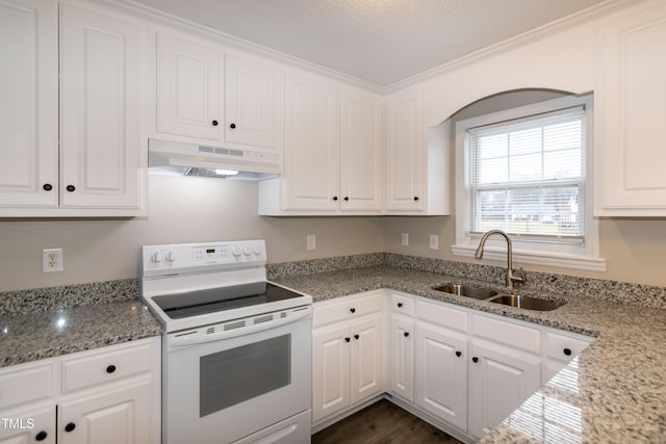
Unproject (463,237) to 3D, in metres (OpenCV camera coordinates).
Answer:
(1.01, 0.12, 2.71)

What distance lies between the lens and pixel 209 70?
199 centimetres

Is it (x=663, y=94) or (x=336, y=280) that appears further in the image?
(x=336, y=280)

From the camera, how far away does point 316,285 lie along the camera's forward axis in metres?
2.37

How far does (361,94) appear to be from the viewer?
273cm

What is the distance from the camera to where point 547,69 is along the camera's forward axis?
1.96 meters

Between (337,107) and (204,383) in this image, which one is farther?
(337,107)

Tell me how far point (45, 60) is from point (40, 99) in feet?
0.56

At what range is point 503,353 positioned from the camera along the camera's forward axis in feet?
6.09

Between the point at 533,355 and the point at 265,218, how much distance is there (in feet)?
6.01

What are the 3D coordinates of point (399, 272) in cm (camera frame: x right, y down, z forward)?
(54, 41, 286)

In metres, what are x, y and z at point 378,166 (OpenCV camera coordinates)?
(0.37, -0.45, 2.85)

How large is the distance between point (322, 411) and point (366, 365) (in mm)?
421

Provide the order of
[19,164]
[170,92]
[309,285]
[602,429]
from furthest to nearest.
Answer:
[309,285] > [170,92] > [19,164] > [602,429]

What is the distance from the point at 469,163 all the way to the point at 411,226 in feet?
2.33

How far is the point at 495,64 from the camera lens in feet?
7.17

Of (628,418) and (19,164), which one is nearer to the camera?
(628,418)

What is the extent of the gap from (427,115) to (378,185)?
0.64 meters

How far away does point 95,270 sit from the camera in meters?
1.92

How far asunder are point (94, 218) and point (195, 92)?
2.89 ft

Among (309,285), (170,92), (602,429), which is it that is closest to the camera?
(602,429)

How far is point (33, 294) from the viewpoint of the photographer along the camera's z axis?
1.75 meters

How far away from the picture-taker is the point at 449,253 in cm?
279
